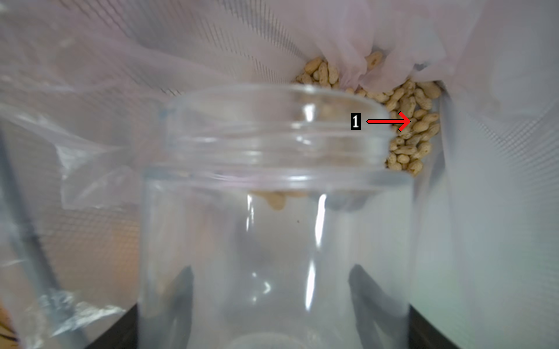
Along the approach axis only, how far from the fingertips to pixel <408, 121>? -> Approximately 15.1 cm.
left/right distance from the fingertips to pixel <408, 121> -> 14.8 cm to the right.
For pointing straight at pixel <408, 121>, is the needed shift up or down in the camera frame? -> Up.
